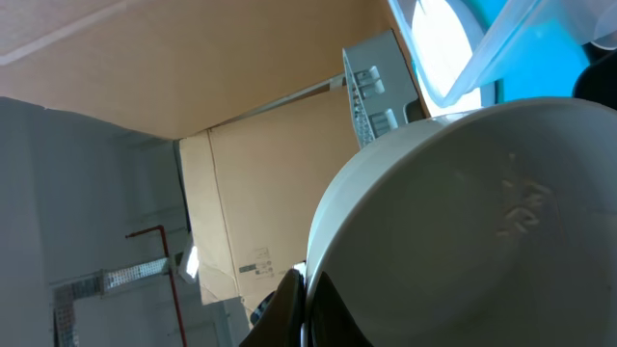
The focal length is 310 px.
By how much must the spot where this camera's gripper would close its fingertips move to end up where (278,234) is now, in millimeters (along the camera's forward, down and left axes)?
(966, 177, 93)

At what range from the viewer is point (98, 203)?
8.925 ft

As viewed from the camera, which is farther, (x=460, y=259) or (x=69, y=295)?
(x=69, y=295)

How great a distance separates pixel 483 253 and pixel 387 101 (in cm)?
48.9

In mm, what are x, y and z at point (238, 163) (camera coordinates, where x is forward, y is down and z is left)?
(1104, -31, 236)

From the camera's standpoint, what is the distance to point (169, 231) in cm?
297.1

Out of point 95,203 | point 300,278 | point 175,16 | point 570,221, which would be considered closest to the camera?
point 300,278

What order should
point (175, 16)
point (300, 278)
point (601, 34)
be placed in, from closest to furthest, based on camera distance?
1. point (300, 278)
2. point (601, 34)
3. point (175, 16)

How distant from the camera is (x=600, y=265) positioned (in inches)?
4.78

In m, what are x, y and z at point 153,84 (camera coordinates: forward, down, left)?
(0.742, -0.209, 0.362)

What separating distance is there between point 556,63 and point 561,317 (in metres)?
0.179

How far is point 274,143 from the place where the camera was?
1.097 m

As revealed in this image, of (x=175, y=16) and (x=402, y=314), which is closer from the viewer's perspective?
(x=402, y=314)

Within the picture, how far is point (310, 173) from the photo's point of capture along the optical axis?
3.516ft

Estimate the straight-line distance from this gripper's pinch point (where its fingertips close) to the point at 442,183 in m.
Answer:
0.079

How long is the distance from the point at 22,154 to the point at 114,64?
2409 mm

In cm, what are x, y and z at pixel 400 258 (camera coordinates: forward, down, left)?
(14.3, 4.0, -4.4)

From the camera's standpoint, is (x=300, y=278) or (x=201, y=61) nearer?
(x=300, y=278)

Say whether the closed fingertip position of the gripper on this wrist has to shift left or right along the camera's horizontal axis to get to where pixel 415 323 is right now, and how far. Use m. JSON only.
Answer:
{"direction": "right", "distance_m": 0.053}

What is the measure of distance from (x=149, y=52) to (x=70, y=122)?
2708 mm

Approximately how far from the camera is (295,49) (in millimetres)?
774

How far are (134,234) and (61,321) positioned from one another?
85.9 cm

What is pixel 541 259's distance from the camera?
13.5 centimetres

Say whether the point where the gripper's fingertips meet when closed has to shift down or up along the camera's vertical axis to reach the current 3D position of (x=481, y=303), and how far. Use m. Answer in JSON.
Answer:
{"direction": "down", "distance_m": 0.027}

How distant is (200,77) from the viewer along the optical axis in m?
0.769

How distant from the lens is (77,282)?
7.894 feet

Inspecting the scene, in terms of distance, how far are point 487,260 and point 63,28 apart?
67.7 centimetres
